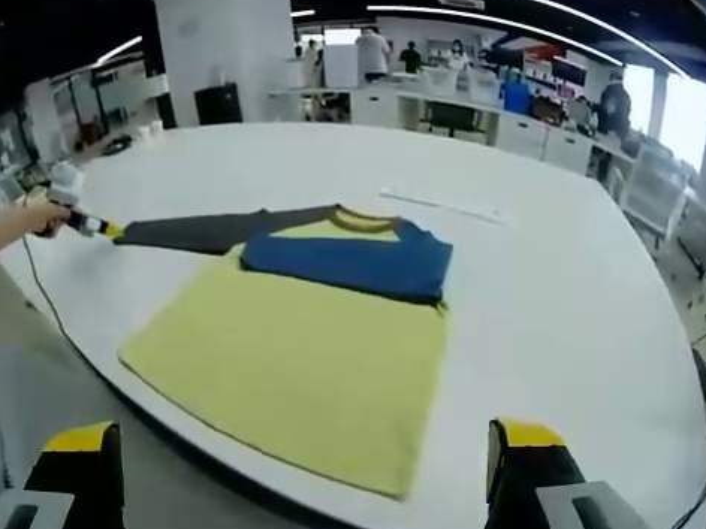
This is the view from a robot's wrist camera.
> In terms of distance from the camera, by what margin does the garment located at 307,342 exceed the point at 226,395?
6.1 centimeters.
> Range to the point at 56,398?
25.4 centimeters.
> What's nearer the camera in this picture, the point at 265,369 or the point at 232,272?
The point at 265,369.
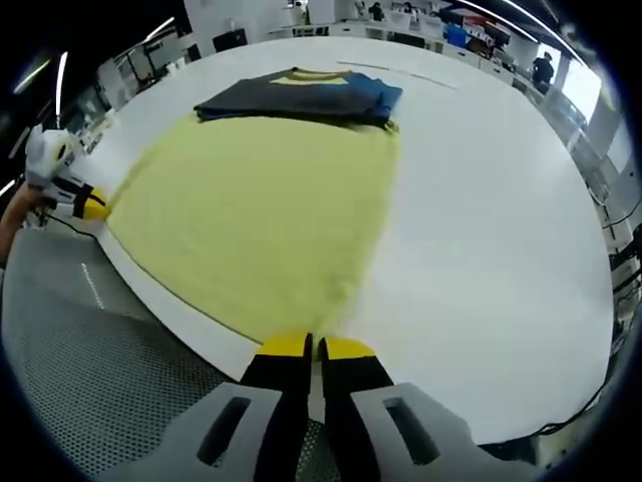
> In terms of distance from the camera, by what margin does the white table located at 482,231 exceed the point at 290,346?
4.7 centimeters.
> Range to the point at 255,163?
19.6 centimeters.
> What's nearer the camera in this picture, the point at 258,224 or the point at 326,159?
The point at 258,224.
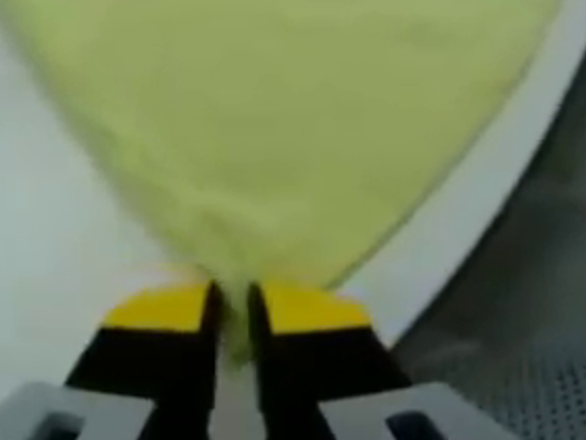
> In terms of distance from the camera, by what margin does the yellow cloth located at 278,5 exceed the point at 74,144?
2.7 centimeters.
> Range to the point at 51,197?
12.6 centimeters.
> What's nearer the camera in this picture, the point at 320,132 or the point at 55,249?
The point at 55,249.
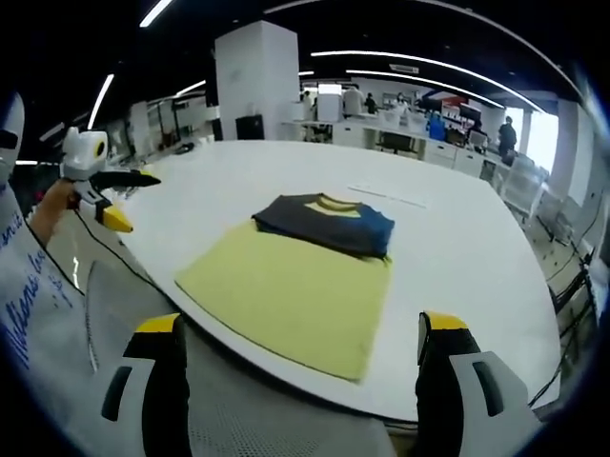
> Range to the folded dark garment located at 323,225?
47.0 centimeters.
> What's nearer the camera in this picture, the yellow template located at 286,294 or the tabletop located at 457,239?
The yellow template.
